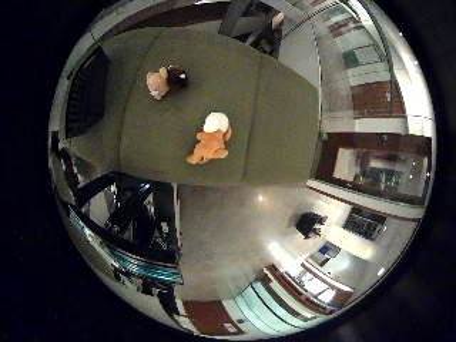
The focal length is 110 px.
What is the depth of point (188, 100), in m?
0.372
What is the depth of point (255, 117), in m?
0.489
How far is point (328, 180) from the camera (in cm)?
127.1
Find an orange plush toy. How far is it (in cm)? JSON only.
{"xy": [217, 131], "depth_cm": 34.3}
